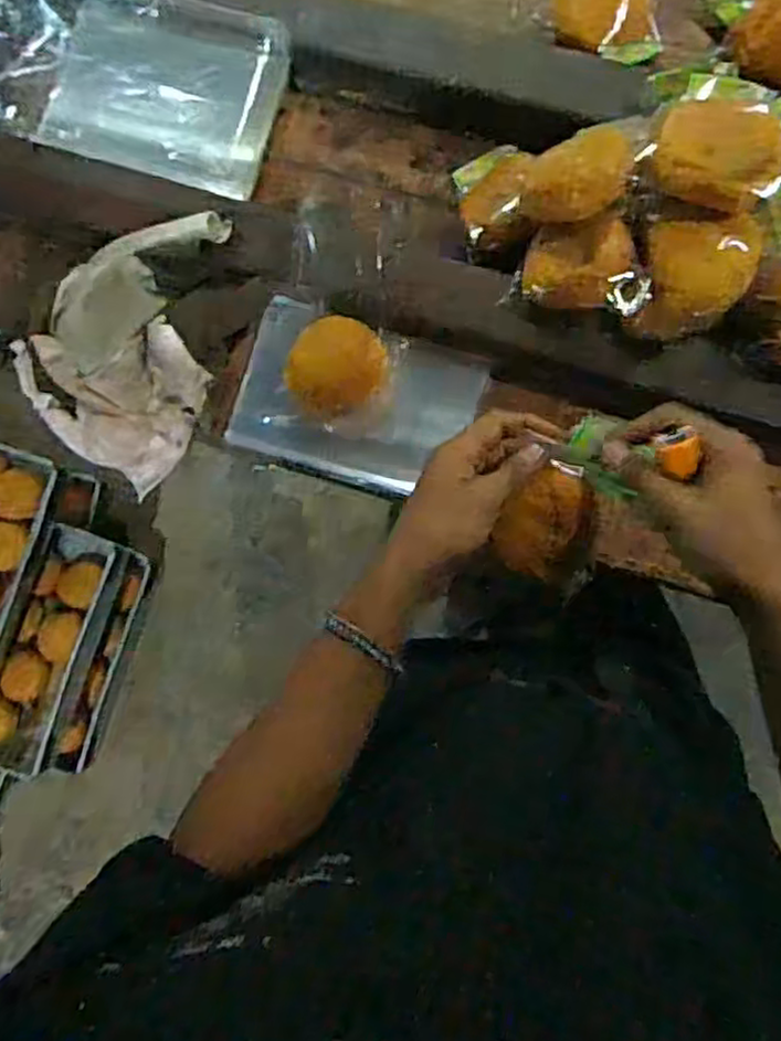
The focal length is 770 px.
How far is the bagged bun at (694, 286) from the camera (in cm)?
52.4
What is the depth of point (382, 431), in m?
0.62
